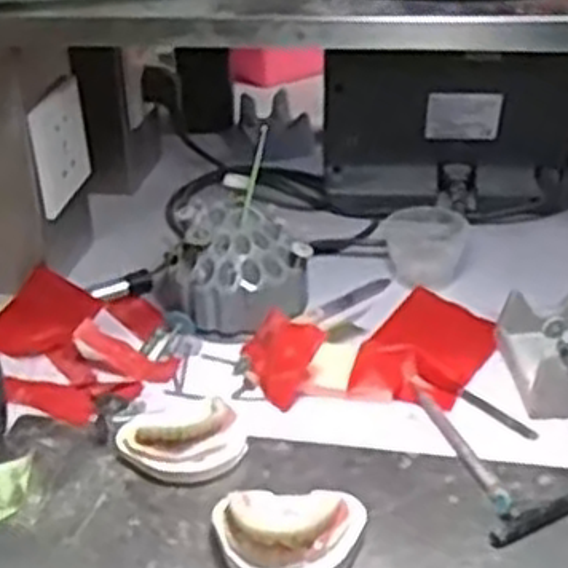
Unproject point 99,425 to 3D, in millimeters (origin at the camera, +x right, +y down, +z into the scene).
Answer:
(-116, 89, 634)

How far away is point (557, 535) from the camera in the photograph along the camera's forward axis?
1.791 feet

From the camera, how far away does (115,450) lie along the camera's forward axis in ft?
2.02

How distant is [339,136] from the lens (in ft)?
2.86

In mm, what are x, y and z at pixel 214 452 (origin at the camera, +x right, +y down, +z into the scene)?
(-41, 99, 596)

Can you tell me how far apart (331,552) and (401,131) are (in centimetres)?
44.9

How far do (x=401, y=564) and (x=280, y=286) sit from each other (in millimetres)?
238

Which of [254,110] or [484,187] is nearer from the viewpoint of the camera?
[484,187]

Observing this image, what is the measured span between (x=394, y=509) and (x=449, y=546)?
0.04m

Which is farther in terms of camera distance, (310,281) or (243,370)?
(310,281)

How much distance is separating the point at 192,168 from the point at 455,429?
0.47 meters

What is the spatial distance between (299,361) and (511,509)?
6.52 inches

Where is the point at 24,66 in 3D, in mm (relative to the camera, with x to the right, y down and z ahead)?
(-188, -158, 727)

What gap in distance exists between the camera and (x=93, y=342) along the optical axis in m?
0.70

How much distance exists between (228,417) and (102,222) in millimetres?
375

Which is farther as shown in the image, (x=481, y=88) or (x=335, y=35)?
(x=481, y=88)

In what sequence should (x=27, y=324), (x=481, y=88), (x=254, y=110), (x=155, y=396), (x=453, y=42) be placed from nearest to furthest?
1. (x=453, y=42)
2. (x=155, y=396)
3. (x=27, y=324)
4. (x=481, y=88)
5. (x=254, y=110)

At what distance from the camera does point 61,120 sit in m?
0.76

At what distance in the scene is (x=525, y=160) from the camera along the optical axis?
0.88 metres

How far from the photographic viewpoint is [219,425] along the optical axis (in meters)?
0.60

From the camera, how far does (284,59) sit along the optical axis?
1.21m

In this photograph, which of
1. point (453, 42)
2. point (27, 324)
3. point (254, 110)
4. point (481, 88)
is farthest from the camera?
point (254, 110)

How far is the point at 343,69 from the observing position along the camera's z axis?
2.758 feet
